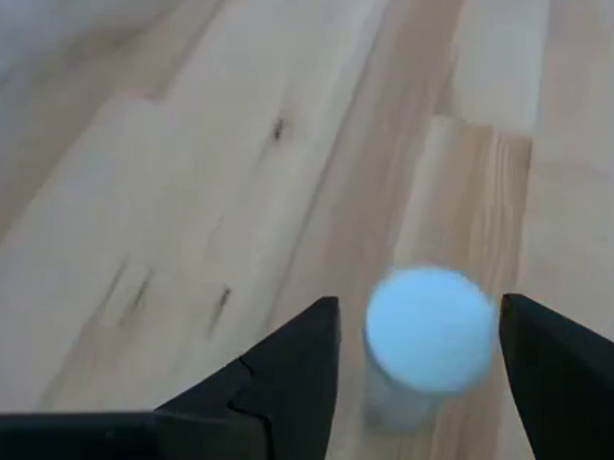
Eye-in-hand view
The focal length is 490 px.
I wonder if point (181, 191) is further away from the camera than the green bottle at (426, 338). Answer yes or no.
yes
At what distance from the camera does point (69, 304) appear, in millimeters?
Approximately 166 millimeters.
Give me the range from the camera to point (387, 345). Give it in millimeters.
Roughly 88 millimeters from the viewpoint.
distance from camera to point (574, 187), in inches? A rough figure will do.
I'd say 7 inches.
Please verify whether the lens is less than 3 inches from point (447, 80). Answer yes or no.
no
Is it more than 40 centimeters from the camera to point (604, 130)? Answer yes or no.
no
